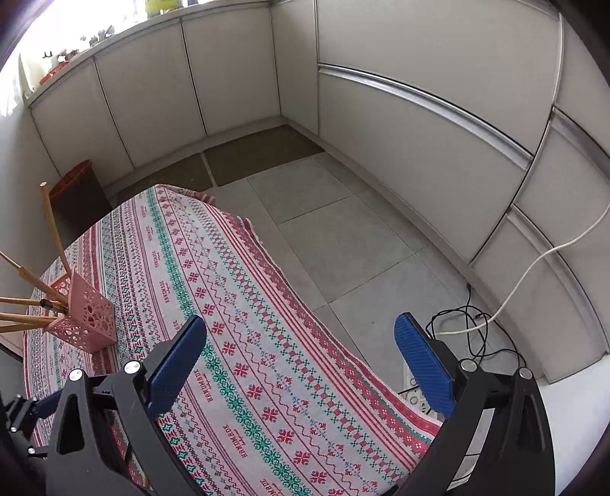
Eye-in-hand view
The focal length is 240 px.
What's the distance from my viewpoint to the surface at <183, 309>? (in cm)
Maybe 26.8 cm.

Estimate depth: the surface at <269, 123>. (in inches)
Close to 43.8 in.

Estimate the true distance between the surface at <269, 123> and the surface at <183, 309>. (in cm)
Approximately 113.7 cm.

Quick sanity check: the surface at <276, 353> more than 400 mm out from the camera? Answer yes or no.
no

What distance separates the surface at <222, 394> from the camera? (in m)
0.205 m from the camera.

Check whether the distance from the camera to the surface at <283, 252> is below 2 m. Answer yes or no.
yes

